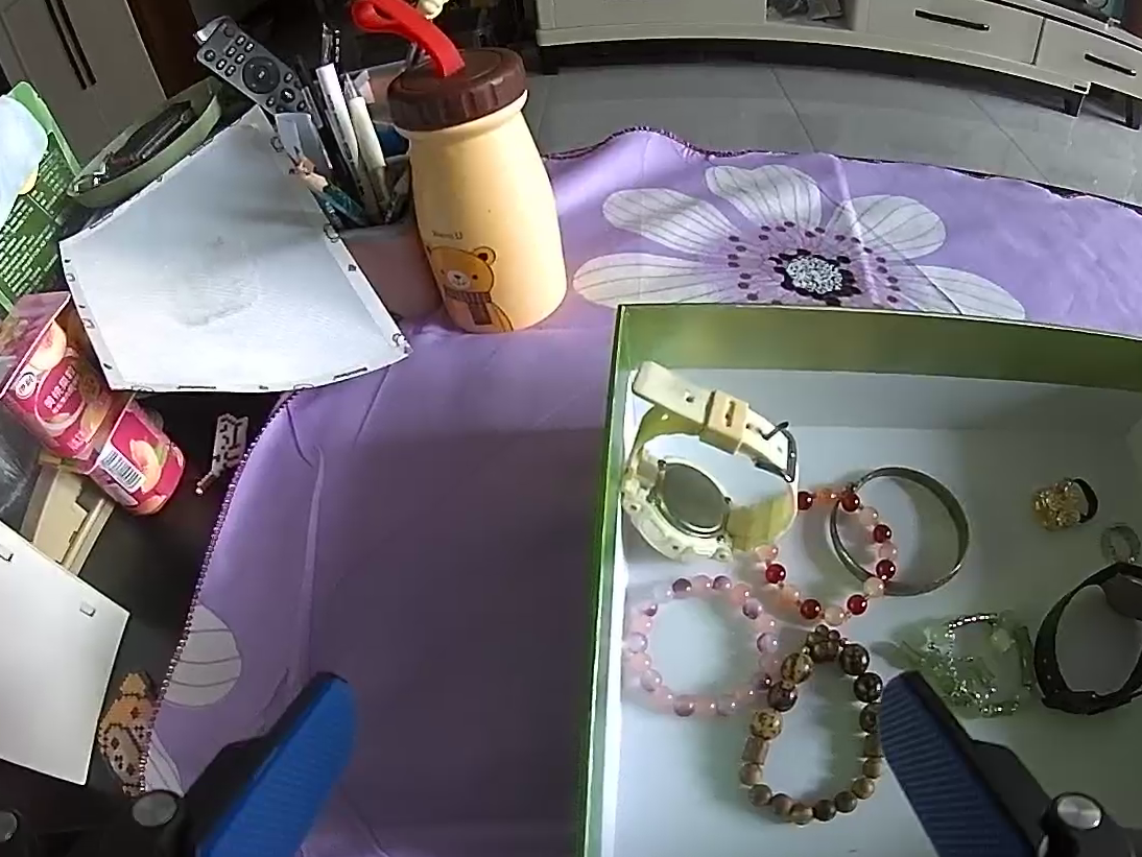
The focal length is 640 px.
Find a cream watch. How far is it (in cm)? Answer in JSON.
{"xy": [675, 506], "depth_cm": 23.4}
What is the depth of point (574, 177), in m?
0.394
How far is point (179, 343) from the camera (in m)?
0.225
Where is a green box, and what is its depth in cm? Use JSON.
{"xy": [1000, 407], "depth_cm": 25.6}
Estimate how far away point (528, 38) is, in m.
1.425
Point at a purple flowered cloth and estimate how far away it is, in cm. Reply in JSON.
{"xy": [403, 540], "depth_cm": 26.5}
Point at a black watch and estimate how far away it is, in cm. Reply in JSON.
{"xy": [1134, 591], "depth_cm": 20.2}
